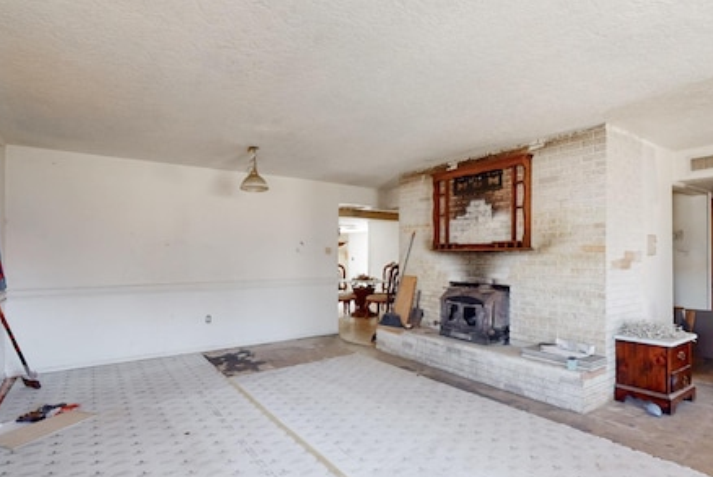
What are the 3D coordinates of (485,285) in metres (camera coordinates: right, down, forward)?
(1.60, 0.59, 4.96)

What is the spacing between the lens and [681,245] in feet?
18.0

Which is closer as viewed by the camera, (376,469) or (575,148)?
(376,469)

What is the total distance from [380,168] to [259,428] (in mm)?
3917

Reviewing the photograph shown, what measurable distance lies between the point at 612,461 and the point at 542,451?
0.42 metres

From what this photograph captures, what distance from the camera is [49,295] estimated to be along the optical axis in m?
4.90

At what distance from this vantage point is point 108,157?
527 cm

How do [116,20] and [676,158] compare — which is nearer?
[116,20]

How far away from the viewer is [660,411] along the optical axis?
3343 millimetres

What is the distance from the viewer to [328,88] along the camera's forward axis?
123 inches

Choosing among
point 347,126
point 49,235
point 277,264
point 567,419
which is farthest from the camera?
point 277,264

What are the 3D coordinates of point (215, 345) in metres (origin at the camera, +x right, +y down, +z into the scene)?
(-2.06, 1.59, 5.94)

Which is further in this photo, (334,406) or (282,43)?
(334,406)

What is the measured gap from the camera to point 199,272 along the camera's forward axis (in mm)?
5872

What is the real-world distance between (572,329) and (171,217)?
5.16m

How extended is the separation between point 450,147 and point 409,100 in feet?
5.07

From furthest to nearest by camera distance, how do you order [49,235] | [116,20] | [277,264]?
[277,264] > [49,235] > [116,20]

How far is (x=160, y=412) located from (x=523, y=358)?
339 centimetres

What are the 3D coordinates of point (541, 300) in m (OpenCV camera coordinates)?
(2.01, 0.68, 4.34)

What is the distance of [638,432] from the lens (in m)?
3.01

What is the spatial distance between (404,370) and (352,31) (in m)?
3.66

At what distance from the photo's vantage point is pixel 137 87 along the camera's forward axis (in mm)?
3145

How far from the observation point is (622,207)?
399 cm
